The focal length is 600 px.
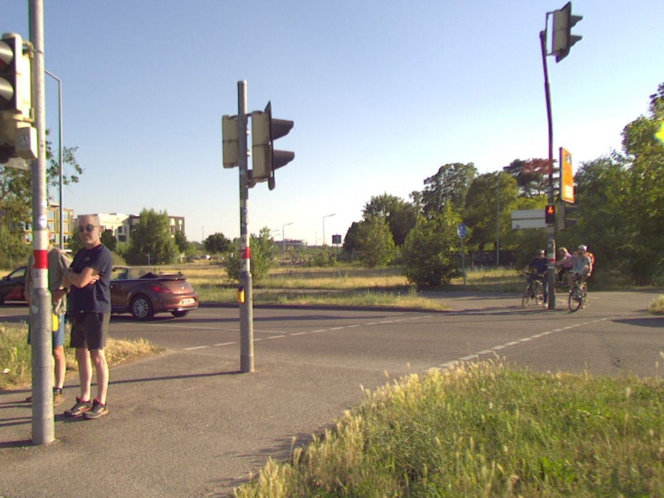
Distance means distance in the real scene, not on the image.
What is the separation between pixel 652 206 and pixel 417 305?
1454 cm

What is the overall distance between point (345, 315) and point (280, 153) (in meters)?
8.49

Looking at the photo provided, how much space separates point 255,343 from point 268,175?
2991 mm

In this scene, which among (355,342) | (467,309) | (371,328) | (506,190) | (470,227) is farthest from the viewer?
(506,190)

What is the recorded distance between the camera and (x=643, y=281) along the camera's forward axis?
90.3 feet

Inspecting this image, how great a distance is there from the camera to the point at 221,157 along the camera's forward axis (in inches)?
284

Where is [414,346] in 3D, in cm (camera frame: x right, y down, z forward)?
(118, 139, 887)

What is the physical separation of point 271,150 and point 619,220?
2269 centimetres

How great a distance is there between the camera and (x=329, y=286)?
2683 centimetres

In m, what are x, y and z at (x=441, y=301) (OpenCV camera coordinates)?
(3.36, 1.57, 18.93)

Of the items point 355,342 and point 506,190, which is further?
point 506,190

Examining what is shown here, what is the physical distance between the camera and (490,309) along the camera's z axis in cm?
1741

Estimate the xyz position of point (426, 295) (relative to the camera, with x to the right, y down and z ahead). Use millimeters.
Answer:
(3155, 1547, 20591)

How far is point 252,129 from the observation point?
700 centimetres

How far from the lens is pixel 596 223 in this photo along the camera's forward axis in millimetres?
27000

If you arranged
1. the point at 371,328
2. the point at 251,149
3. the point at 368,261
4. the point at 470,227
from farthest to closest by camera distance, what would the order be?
the point at 368,261
the point at 470,227
the point at 371,328
the point at 251,149

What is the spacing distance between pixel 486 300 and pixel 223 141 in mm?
14284

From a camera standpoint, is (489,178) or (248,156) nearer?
(248,156)

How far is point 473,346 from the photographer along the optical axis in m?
9.01

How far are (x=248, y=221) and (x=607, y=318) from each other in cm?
1026

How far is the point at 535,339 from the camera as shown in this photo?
989cm

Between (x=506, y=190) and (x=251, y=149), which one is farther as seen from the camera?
(x=506, y=190)

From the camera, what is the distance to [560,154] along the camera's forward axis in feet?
59.6
